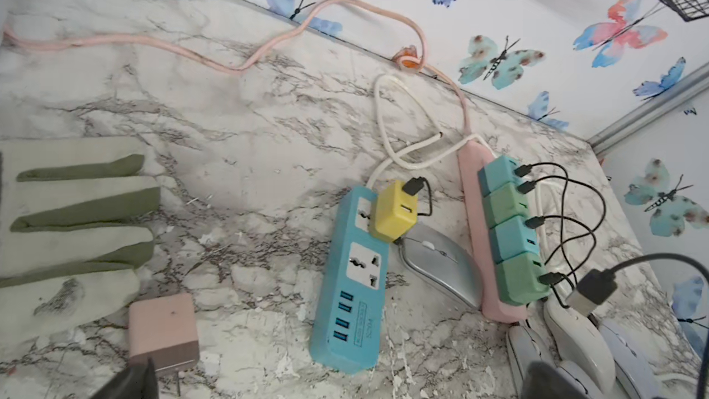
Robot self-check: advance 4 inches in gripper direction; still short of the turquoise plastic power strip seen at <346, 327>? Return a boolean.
True

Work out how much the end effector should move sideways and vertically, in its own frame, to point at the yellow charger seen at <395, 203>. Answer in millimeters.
Right 58 millimeters; down 95 millimeters.

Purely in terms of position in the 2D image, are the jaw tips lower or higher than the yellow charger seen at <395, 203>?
Lower.

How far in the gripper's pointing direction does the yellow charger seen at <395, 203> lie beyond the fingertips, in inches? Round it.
9 inches.

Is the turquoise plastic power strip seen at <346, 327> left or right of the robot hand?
Right.

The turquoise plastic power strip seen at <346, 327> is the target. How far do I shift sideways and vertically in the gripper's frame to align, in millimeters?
Right 13 millimeters; down 162 millimeters.

